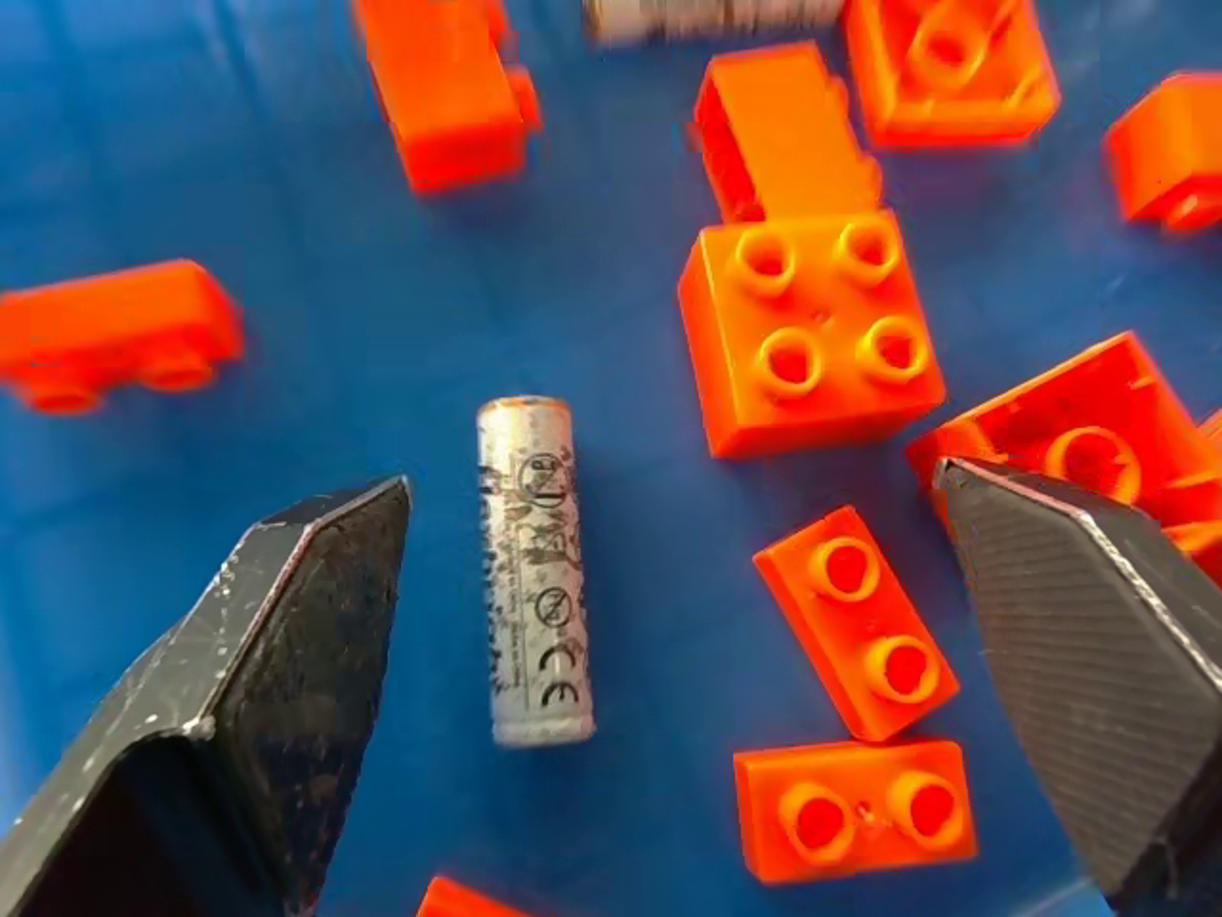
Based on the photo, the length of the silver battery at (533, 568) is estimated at 48 mm.
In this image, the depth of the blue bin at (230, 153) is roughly 126 mm.
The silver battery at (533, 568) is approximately 13 mm in width.
